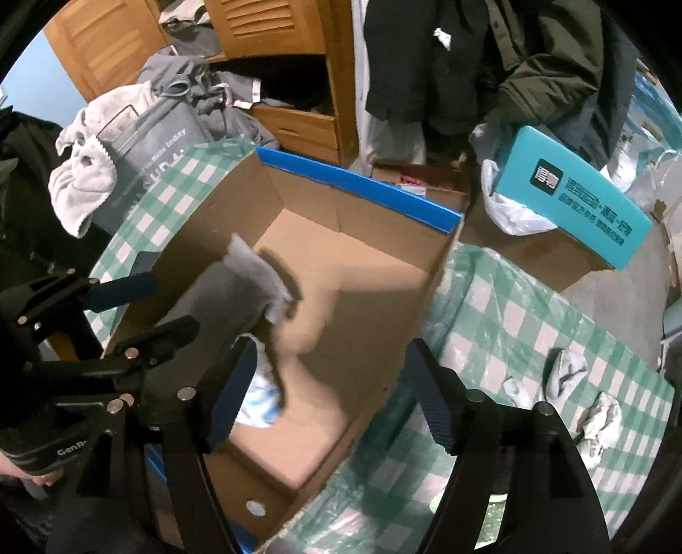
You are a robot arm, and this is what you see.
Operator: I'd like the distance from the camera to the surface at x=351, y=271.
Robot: 29.6 cm or so.
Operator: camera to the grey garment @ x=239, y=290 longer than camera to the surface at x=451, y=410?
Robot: yep
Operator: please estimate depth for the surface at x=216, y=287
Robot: About 22.4 cm.
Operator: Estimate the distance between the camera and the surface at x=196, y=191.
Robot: About 40.2 cm.
